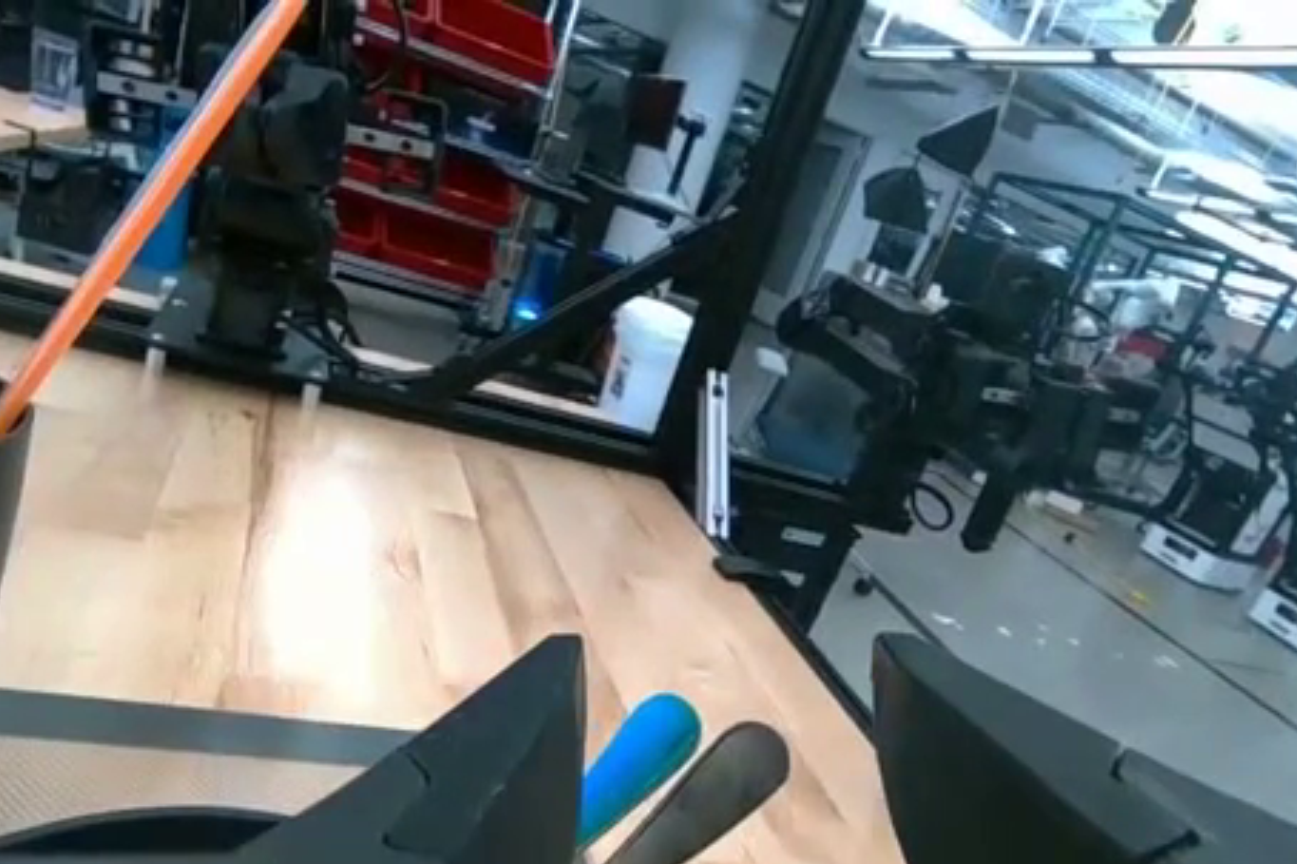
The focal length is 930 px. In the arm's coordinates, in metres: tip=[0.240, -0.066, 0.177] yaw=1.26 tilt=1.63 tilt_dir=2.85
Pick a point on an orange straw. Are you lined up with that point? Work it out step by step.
Orange straw: at (249, 58)
Going straight down, the gripper lands: below the picture
Offset right in the picture ≈ -0.147 m
Offset up in the picture ≈ 0.176 m
Picture right, in the arm's axes = (cos(yaw), sin(yaw)) = (cos(1.26), sin(1.26)) = (0.306, 0.952)
Picture up, in the arm's axes = (-sin(yaw), cos(yaw)) = (-0.952, 0.306)
Move = offset right × picture right + offset up × picture up = -0.147 × (0.306, 0.952) + 0.176 × (-0.952, 0.306) = (-0.213, -0.086) m
New position = tip + move = (0.240, -0.066) + (-0.213, -0.086) = (0.027, -0.152) m
Distance to move = √((-0.213)² + (-0.086)²) = 0.230 m
Lined up (within 0.02 m)? 0.230 ≥ 0.02, so no
